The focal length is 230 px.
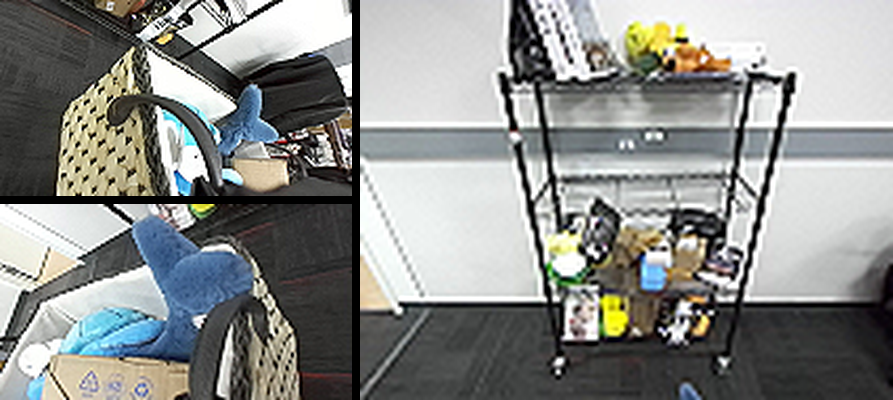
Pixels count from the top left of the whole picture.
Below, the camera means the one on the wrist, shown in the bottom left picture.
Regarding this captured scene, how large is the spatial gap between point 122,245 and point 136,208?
42.4cm

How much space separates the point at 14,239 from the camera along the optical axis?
8.563ft

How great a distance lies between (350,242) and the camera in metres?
0.81

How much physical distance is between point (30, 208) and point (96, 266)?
667 mm

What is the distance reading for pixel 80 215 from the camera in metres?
1.55

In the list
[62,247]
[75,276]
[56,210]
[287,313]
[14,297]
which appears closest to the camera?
[287,313]

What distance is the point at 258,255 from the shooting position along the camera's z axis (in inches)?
39.86

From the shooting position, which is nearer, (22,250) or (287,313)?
(287,313)

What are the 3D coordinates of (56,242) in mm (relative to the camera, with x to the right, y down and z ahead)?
(-969, -484, 1791)

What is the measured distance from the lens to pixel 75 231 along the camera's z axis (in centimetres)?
169.8

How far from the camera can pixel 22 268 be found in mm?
2680

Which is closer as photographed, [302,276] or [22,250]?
[302,276]

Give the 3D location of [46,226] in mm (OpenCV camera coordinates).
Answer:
(-979, -569, 1650)

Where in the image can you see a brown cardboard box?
[117, 382]

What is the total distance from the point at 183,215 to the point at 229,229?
28.9 centimetres

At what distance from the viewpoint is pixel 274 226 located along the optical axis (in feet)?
3.33

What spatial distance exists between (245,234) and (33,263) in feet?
8.96

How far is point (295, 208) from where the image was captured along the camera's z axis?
984 mm

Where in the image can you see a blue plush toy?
[186, 287]
